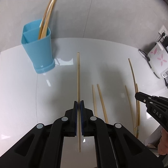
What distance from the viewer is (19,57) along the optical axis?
24.5 centimetres

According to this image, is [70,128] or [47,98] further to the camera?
[47,98]

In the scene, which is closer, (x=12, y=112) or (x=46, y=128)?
(x=46, y=128)

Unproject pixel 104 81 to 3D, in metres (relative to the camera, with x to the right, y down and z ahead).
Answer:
(0.071, -0.010, 0.274)

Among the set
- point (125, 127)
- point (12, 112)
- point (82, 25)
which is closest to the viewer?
point (12, 112)

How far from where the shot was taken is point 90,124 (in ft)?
0.233

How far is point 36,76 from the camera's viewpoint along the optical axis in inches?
9.08

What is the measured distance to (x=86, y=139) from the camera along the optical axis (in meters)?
0.187

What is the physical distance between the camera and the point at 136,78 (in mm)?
322

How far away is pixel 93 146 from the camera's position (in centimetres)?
18.0

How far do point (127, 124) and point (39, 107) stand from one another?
29.6cm

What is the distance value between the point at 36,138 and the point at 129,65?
42.3 cm

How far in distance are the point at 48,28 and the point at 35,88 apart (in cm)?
18.6

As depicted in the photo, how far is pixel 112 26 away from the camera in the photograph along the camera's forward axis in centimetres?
29.6

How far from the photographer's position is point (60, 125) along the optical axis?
63 millimetres

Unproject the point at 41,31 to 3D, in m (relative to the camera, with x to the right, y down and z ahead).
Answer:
(-0.120, -0.154, 0.168)

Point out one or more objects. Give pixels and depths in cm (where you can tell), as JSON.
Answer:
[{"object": "blue utensil holder", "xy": [38, 46], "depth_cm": 14.4}, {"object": "pale chopstick", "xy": [78, 80]}]

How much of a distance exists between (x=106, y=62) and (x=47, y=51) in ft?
0.750
